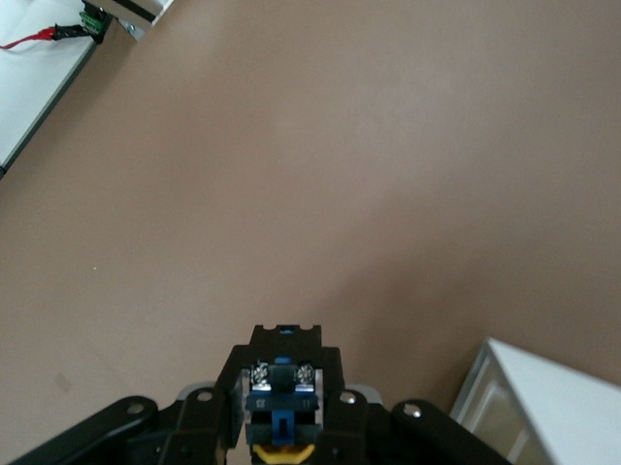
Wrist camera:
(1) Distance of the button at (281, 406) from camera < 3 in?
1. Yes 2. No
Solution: 2.
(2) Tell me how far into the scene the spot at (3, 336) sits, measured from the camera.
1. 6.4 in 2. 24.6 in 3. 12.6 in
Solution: 2.
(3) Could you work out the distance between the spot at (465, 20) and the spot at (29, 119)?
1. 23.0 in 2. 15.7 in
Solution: 1.
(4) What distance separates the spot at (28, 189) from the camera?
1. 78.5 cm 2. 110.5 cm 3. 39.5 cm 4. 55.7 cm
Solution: 4.
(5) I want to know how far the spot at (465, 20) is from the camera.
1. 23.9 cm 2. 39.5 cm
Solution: 2.
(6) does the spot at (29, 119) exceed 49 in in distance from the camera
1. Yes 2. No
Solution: 2.
